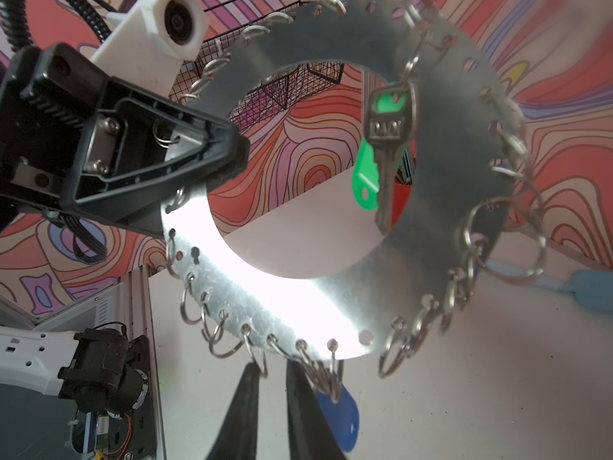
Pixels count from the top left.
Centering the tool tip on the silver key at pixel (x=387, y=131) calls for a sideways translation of 4.6 centimetres to the right.
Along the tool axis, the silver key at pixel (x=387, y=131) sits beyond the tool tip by 3.9 centimetres.
